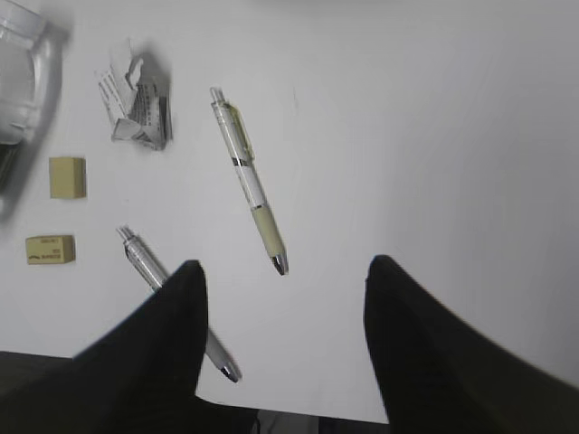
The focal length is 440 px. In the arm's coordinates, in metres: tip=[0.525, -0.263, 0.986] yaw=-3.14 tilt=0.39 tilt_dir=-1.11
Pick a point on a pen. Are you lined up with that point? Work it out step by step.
Pen: at (228, 117)
Where the gripper would land: (332, 214)
Gap right in the picture ≈ -0.075 m
Gap up in the picture ≈ 0.071 m
Picture right, in the arm's axes = (cos(yaw), sin(yaw)) = (cos(-3.14), sin(-3.14)) = (-1.000, -0.002)
Picture up, in the arm's axes = (-sin(yaw), cos(yaw)) = (0.002, -1.000)
Move = gap right × picture right + gap up × picture up = -0.075 × (-1.000, -0.002) + 0.071 × (0.002, -1.000) = (0.075, -0.071) m
Target = tip + move = (0.525, -0.263) + (0.075, -0.071) = (0.600, -0.334) m
Distance to move = √(0.075² + (-0.071)²) = 0.103 m
Lined up (within 0.02 m)? 0.103 ≥ 0.02, so no
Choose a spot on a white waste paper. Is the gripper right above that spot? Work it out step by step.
White waste paper: at (137, 108)
Where the gripper would land: (332, 214)
Gap right in the picture ≈ -0.141 m
Gap up in the picture ≈ 0.077 m
Picture right, in the arm's axes = (cos(yaw), sin(yaw)) = (cos(-3.14), sin(-3.14)) = (-1.000, -0.002)
Picture up, in the arm's axes = (-sin(yaw), cos(yaw)) = (0.002, -1.000)
Move = gap right × picture right + gap up × picture up = -0.141 × (-1.000, -0.002) + 0.077 × (0.002, -1.000) = (0.141, -0.077) m
Target = tip + move = (0.525, -0.263) + (0.141, -0.077) = (0.666, -0.340) m
Distance to move = √(0.141² + (-0.077)²) = 0.161 m
Lined up (within 0.02 m)? 0.161 ≥ 0.02, so no
